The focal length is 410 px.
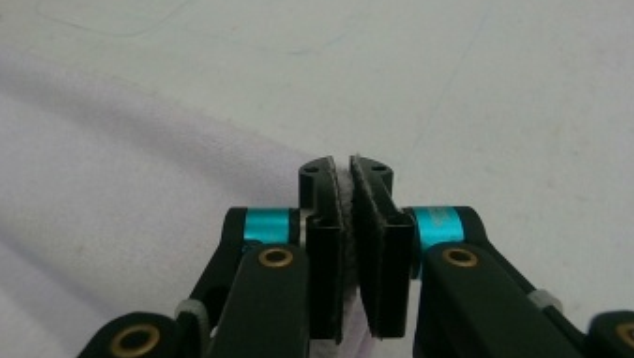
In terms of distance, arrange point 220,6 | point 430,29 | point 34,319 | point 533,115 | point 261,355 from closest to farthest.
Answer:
point 261,355 < point 34,319 < point 533,115 < point 430,29 < point 220,6

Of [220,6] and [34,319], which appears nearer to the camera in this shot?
[34,319]

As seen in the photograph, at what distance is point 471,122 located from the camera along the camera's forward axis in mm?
195

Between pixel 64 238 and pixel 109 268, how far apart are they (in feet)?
0.10

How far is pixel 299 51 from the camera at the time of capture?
245mm

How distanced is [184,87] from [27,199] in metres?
0.10

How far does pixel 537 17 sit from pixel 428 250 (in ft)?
0.73

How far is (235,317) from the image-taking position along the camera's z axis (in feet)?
0.18

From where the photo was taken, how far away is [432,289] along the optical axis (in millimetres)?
68

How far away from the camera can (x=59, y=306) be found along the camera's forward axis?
16.2 centimetres

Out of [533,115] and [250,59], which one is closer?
[533,115]

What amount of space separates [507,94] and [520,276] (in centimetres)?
15.6

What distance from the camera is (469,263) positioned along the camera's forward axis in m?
0.07

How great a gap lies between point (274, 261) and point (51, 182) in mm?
168

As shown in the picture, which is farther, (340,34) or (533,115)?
(340,34)

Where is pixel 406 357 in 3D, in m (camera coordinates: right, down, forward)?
(0.029, 0.059, 0.136)

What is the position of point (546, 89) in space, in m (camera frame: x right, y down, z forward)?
(0.112, -0.044, 0.203)

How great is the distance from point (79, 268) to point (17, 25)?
0.26m

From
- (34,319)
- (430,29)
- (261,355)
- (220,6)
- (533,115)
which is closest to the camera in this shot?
(261,355)

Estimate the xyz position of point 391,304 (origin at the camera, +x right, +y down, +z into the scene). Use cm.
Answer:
(1.4, 2.4, 8.0)

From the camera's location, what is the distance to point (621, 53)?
212 millimetres

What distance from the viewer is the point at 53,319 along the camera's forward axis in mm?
159

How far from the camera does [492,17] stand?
0.24 m
